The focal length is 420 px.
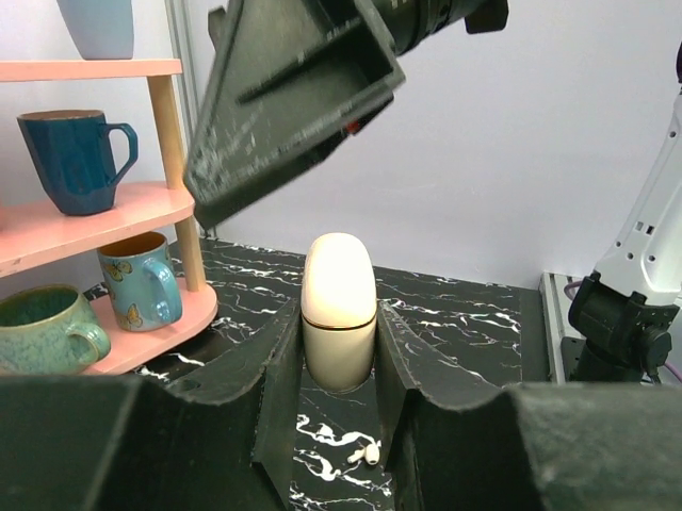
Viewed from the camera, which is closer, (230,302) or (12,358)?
(12,358)

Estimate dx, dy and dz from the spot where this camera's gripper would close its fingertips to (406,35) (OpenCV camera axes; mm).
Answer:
(33, -127, 48)

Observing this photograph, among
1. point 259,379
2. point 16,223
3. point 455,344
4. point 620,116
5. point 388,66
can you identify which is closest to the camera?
point 259,379

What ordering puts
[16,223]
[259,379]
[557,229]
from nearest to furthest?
[259,379] → [16,223] → [557,229]

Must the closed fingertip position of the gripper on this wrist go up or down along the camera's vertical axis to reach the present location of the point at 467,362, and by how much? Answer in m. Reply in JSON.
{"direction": "down", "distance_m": 0.117}

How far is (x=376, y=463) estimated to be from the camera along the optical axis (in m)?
0.41

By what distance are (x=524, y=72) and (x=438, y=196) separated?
24.1 cm

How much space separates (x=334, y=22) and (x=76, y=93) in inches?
26.29

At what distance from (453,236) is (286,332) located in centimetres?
72.0

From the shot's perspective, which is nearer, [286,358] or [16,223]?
[286,358]

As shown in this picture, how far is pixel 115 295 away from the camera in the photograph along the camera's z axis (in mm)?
532

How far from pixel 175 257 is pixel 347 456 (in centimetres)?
57.8

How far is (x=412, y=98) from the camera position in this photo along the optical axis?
715 mm

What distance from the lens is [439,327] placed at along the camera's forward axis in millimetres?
617

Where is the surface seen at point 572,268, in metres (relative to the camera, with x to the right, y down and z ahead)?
(0.416, 0.017, 0.746)

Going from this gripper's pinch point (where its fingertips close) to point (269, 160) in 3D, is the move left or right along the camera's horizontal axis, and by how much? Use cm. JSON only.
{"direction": "left", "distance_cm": 2.3}

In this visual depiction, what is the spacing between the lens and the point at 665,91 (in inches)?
23.73

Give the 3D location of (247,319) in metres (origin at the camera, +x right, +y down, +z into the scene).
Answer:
(-0.145, 0.093, 0.637)

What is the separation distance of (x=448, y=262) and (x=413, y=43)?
64.3cm

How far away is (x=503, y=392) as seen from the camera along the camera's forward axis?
3.4cm

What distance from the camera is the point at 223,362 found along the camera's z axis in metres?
0.09

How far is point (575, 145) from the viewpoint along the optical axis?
66.5 centimetres

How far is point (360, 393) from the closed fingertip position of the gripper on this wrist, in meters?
0.38

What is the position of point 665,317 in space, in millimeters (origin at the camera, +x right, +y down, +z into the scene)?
(317, 57, 403)

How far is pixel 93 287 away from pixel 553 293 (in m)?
0.80

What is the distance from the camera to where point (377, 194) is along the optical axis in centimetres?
80.6

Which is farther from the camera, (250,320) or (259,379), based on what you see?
(250,320)
